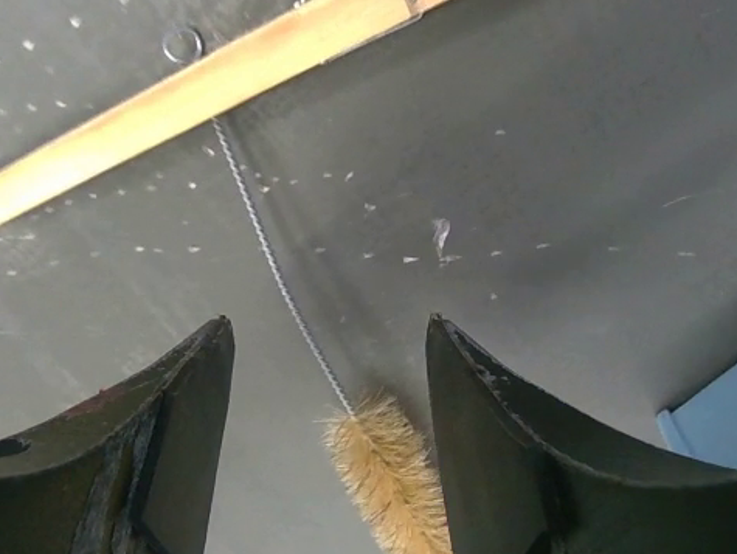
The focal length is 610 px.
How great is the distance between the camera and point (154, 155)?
160mm

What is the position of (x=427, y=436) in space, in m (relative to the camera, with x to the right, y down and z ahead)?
(0.018, 0.049, 0.189)

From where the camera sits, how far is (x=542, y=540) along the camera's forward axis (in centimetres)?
6.7

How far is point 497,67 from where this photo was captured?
0.140 metres

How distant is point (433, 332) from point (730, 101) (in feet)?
0.280

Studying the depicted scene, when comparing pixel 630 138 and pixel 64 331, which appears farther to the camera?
pixel 64 331

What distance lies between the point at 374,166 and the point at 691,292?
0.089 m

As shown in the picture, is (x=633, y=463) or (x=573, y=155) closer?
(x=633, y=463)

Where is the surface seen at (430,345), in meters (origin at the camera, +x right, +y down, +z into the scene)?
(0.014, 0.015, 0.140)

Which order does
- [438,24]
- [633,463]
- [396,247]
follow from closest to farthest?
1. [633,463]
2. [438,24]
3. [396,247]

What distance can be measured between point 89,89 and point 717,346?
0.181m

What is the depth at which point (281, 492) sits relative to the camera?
0.698ft

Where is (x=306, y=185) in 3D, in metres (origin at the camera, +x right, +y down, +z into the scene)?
(-0.016, -0.024, 0.159)

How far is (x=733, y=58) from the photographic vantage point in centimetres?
13.4

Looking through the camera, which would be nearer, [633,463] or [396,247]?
[633,463]

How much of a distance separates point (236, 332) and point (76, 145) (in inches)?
2.75

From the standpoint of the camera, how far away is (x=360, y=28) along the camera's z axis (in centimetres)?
12.4

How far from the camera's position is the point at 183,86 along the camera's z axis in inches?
5.32

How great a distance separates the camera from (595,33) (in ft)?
0.442

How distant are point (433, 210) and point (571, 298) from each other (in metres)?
0.045

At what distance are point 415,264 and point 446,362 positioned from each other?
4.9 cm

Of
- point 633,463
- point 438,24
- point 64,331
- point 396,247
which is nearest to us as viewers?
point 633,463

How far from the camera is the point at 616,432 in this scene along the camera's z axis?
0.085m
